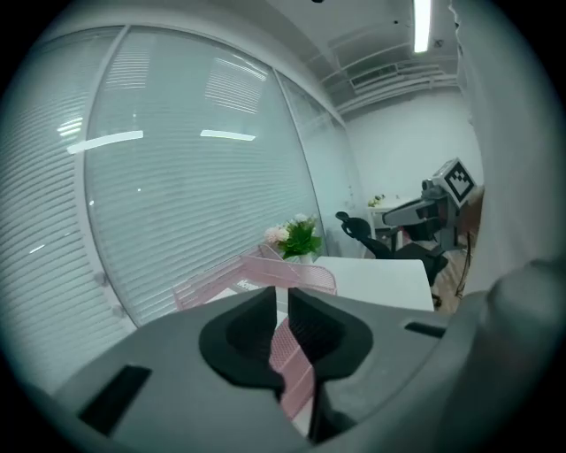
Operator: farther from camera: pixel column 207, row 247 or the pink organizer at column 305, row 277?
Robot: That's pixel column 207, row 247.
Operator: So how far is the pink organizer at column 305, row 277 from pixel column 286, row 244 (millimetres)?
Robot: That's roughly 216 millimeters.
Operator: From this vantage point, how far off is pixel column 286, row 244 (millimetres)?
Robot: 473 millimeters from the camera.
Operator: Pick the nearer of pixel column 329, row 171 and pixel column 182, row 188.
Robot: Pixel column 182, row 188 is closer.
